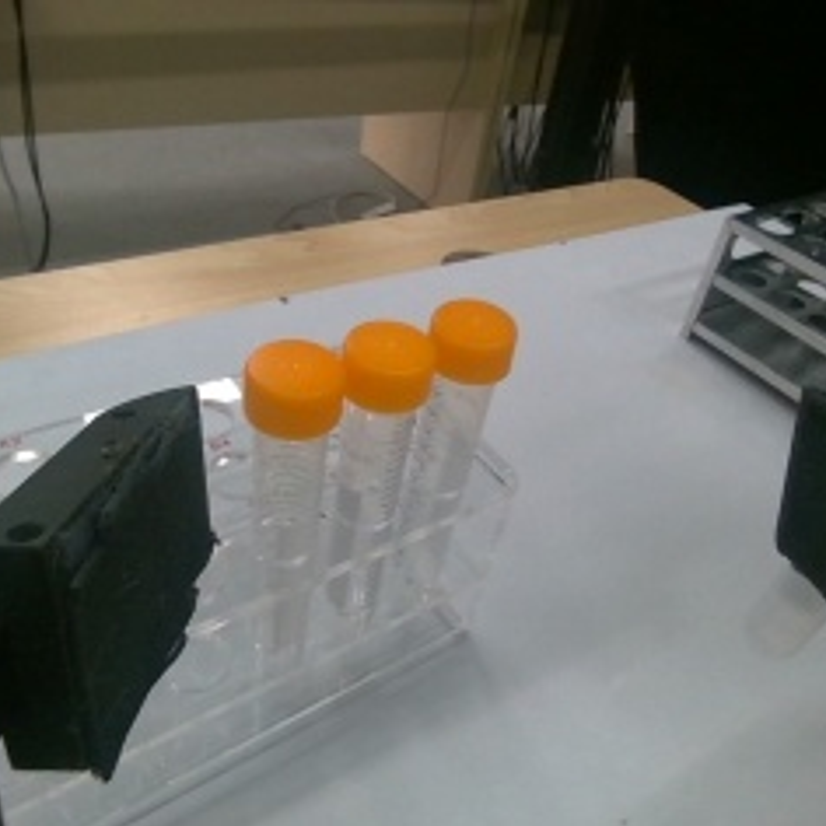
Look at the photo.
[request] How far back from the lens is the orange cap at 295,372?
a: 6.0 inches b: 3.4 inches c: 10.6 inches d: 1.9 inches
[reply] a: 6.0 inches
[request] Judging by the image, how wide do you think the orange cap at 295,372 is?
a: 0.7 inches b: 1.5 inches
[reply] a: 0.7 inches
